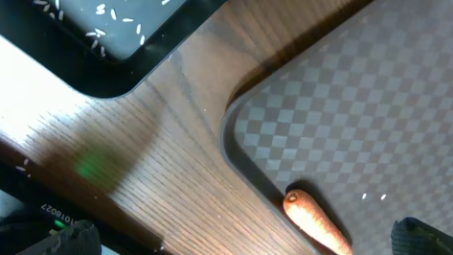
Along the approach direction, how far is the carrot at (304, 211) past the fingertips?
~15.2 centimeters
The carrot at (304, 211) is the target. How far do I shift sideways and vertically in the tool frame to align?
5.6 centimeters to the right / 12.4 centimeters down
